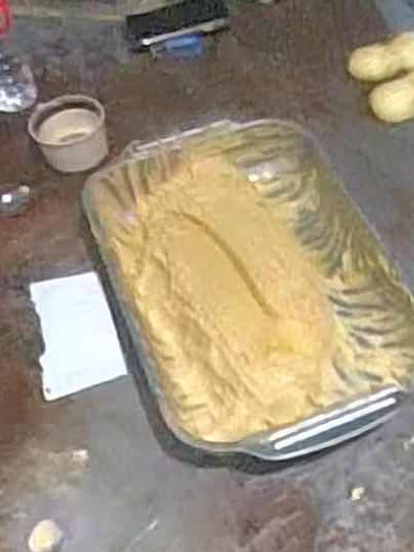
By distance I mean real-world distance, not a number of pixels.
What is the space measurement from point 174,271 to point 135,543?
0.28 meters

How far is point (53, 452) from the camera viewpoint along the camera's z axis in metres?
0.76

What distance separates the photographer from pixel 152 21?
1.19 m

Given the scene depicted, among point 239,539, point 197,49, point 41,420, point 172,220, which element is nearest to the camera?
point 239,539

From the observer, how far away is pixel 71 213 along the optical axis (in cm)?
94.7

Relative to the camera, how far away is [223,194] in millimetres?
892

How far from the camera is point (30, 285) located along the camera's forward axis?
889mm

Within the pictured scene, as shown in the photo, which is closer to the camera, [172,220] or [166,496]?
[166,496]

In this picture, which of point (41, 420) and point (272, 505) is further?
point (41, 420)

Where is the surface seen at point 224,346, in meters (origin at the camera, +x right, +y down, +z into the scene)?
(0.017, 0.069, 0.768)

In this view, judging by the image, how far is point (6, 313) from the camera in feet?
2.89

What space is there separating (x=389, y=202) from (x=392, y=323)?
189mm

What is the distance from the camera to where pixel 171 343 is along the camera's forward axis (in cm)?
79.9

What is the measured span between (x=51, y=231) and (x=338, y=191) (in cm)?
34.5

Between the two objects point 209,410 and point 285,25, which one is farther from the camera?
point 285,25

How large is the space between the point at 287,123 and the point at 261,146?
42 millimetres

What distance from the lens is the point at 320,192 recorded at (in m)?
0.93

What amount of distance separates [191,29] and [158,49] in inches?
2.46

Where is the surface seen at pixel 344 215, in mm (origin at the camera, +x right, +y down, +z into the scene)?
(156, -69, 876)

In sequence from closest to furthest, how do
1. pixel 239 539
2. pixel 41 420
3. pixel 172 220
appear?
1. pixel 239 539
2. pixel 41 420
3. pixel 172 220

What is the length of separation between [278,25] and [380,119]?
30.6cm

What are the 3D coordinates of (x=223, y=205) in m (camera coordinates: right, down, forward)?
(0.019, -0.078, 0.874)

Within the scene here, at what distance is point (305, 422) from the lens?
67.8 cm
